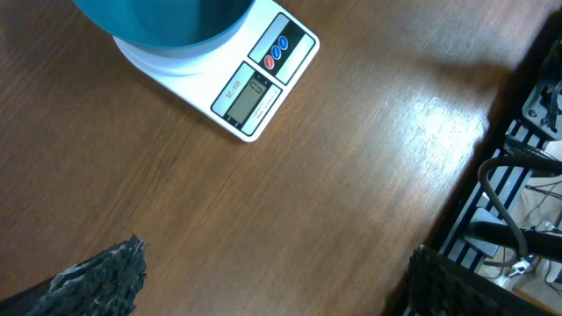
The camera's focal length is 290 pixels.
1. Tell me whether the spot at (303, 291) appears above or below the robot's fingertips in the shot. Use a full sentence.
The spot at (303, 291) appears below the robot's fingertips in the shot.
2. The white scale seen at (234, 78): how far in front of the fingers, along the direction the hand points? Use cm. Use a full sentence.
Along the tool axis, the white scale seen at (234, 78) sits beyond the tool tip by 25.5cm.
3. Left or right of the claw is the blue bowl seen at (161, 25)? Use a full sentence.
To grasp the blue bowl seen at (161, 25), the jaws have to slide left.
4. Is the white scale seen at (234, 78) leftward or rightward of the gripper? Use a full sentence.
In this image, the white scale seen at (234, 78) sits on the gripper's left.
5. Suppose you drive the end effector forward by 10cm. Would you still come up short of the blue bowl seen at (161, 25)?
Yes.
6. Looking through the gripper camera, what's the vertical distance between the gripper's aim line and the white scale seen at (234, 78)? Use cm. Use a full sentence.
On the wrist cam picture, the white scale seen at (234, 78) is away from where the fingers aim, vertically, by 1.2cm up.
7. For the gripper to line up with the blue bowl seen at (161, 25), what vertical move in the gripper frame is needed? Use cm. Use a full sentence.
Looking through the wrist camera, the vertical separation between the gripper's forward line and the blue bowl seen at (161, 25) is 6.7cm up.
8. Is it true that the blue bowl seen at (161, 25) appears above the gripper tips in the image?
Yes.
